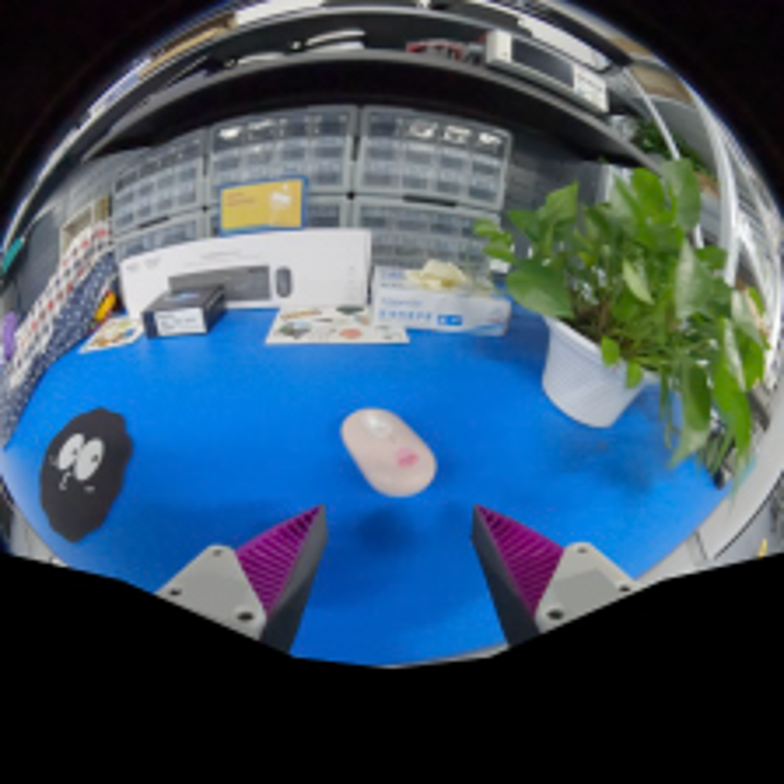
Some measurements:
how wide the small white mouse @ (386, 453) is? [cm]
5.4 cm

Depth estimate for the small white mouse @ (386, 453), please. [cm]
24.4 cm

